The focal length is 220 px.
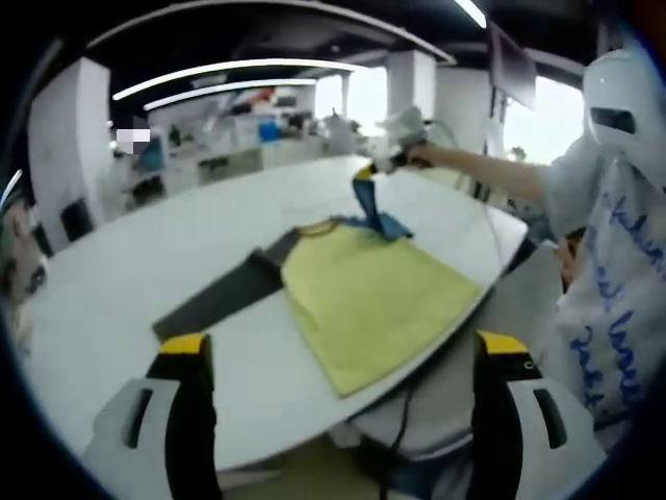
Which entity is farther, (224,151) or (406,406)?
(224,151)

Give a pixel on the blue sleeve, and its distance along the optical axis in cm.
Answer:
[366, 204], 50.4 cm

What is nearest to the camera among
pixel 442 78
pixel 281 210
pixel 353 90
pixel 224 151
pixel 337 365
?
pixel 337 365

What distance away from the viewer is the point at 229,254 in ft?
1.688

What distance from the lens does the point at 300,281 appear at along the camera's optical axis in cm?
44.3

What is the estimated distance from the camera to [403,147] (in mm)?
389

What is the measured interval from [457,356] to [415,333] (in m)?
0.085

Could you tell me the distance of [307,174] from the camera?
1079 millimetres

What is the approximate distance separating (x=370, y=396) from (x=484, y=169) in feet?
1.449

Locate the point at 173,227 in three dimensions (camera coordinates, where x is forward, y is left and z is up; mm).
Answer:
(631, 603, 59)

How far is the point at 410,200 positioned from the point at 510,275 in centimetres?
50.2

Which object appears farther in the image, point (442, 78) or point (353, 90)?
point (353, 90)

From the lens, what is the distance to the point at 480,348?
3.43 inches

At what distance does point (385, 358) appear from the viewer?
0.983 ft

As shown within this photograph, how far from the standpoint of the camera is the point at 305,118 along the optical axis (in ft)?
12.551

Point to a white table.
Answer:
[114, 313]

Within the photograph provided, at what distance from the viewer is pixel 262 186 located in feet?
3.064

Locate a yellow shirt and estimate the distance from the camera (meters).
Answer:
(370, 302), 0.397 meters

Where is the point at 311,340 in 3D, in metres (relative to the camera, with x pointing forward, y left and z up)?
(0.328, 0.047, -0.153)

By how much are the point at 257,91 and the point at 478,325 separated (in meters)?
6.259
